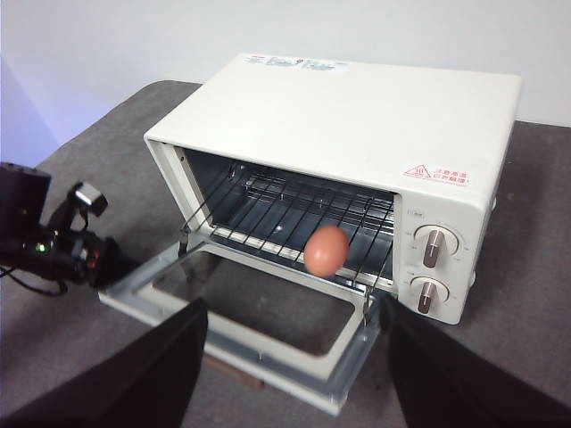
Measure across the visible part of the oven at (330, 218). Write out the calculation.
Actual size ≈ 35.5 cm
Opposite edges: (160, 170), (477, 260)
Size in the image = sqrt((477 - 160)^2 + (260 - 170)^2) = 330 px
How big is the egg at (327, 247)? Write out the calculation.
Actual size ≈ 5.8 cm
Opposite edges: (314, 274), (337, 227)
Size in the image = sqrt((337 - 314)^2 + (274 - 227)^2) = 52 px
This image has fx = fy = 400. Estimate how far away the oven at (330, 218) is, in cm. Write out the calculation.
Depth = focal length * actual size / size in the image = 400 * 35.5 / 330 = 43.0 cm
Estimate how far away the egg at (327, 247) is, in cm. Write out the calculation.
Depth = focal length * actual size / size in the image = 400 * 5.8 / 52 = 44.6 cm
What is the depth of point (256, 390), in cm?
43.3
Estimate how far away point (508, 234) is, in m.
0.529
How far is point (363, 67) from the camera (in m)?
0.483
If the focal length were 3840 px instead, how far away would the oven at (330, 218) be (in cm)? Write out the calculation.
Depth = focal length * actual size / size in the image = 3840 * 35.5 / 330 = 413.1 cm
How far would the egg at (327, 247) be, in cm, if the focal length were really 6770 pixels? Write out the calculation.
Depth = focal length * actual size / size in the image = 6770 * 5.8 / 52 = 755.1 cm
